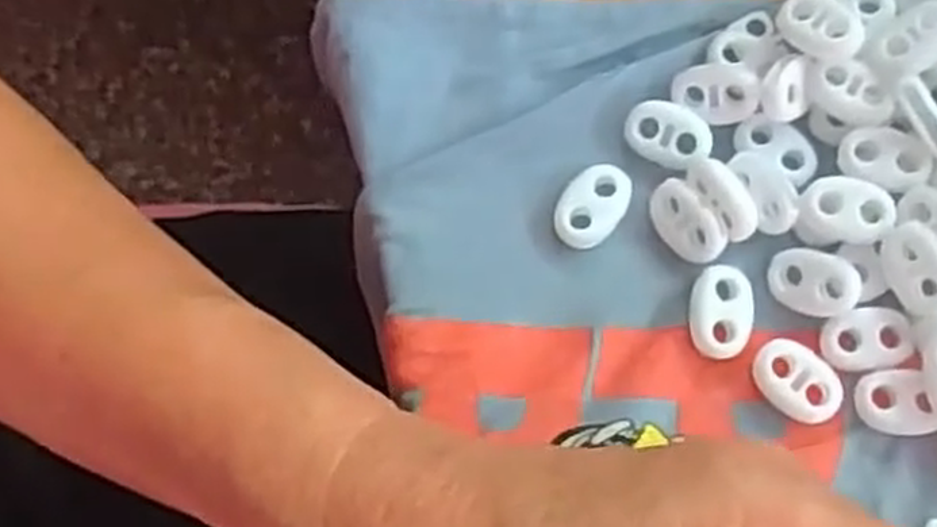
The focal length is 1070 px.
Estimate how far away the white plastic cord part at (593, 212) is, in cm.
26.9
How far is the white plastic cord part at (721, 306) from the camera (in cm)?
26.1
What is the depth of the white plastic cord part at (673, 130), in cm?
27.1
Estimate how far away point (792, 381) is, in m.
0.253
